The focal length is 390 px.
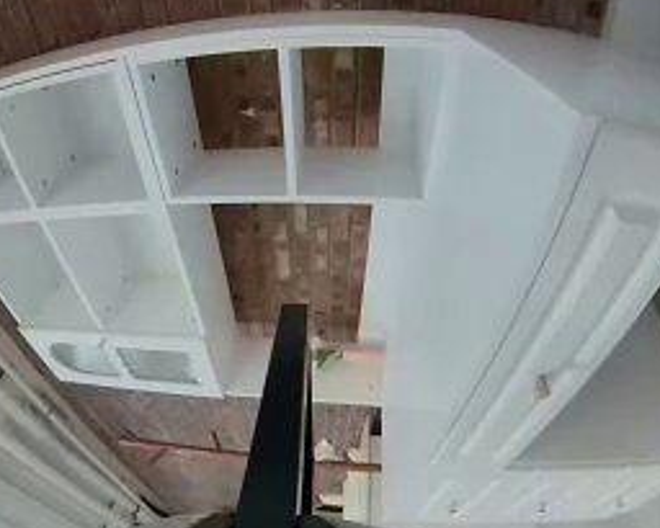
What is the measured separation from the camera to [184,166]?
784 mm

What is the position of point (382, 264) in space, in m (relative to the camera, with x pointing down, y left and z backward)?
(-0.001, -0.149, -1.116)

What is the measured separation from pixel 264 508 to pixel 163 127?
734 mm

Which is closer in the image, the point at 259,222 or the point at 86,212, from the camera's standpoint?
the point at 86,212

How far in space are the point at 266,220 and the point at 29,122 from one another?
66.3cm

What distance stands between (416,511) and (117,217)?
3.706 ft

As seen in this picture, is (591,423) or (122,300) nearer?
(591,423)

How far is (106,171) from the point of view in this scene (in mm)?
851

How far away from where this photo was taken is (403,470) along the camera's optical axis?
0.782m

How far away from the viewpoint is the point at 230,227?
115.1 cm

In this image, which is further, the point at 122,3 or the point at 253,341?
the point at 253,341

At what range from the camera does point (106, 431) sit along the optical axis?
7.267 ft

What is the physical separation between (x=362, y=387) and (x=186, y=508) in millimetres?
3181

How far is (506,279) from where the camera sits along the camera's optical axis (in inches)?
15.73

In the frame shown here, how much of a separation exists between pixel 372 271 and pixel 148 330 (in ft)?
2.177

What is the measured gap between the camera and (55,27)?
2.503 ft

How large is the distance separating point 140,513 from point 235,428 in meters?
1.827

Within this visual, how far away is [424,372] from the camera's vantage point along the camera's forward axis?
711 millimetres

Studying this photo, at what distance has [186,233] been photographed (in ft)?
2.822

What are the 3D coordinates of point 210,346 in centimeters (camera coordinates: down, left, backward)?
(22.9, 33.5, -104.1)

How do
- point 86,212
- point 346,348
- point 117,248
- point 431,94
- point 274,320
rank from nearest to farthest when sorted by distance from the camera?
point 431,94, point 86,212, point 117,248, point 346,348, point 274,320

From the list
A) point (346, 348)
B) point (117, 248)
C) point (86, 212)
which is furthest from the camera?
point (346, 348)

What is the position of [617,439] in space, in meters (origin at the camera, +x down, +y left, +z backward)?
(0.319, -0.582, -0.654)
